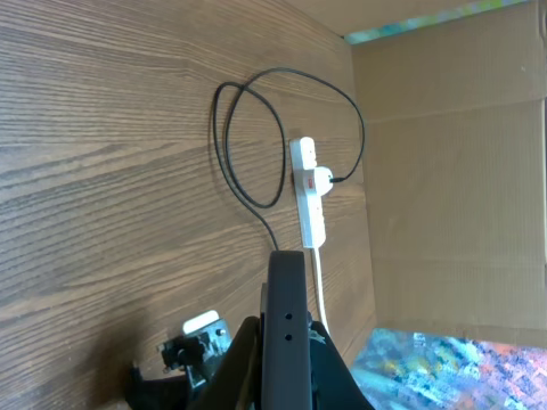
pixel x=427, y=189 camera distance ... 36.9 inches
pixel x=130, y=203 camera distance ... 15.1 inches
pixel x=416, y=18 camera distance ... 33.4 inches
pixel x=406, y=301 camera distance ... 39.9 inches
